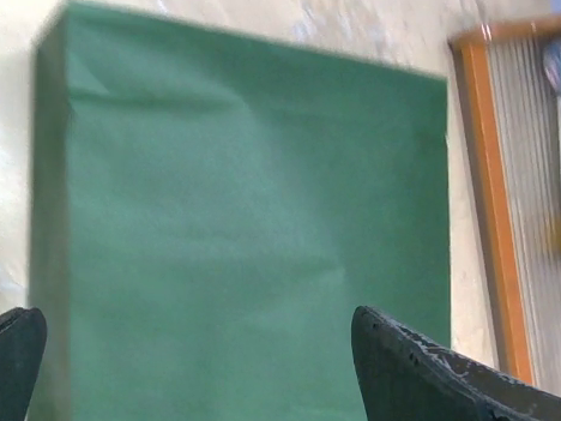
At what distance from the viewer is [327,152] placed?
0.274m

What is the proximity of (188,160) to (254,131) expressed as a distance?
0.037 m

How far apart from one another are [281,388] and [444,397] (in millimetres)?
180

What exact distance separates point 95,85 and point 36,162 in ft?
0.277

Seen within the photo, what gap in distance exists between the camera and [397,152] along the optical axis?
0.989 ft

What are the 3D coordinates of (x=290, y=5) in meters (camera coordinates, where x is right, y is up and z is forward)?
(0.006, 0.146, 0.378)

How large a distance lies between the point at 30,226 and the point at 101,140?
0.312 feet

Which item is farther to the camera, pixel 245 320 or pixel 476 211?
pixel 476 211

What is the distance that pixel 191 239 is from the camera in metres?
0.233

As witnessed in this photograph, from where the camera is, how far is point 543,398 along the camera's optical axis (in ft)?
0.286

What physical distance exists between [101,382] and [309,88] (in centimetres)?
17.4

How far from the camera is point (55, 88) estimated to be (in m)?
0.228

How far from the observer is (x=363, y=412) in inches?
11.59

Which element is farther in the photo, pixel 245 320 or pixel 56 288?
pixel 245 320

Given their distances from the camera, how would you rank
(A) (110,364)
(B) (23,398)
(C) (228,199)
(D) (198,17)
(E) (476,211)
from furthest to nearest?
(E) (476,211)
(D) (198,17)
(C) (228,199)
(A) (110,364)
(B) (23,398)

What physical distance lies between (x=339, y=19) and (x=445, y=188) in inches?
6.43

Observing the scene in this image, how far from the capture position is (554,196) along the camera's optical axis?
1.777ft

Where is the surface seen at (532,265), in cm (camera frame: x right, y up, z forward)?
(24.3, -5.4, 52.9)

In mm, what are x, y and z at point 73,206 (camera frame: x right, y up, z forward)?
(-87, 2, 208)

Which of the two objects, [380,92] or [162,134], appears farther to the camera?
[380,92]

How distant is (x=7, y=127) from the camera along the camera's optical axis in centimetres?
27.1

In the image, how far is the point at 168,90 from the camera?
23.1cm

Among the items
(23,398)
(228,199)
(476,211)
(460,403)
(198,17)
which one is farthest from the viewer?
(476,211)
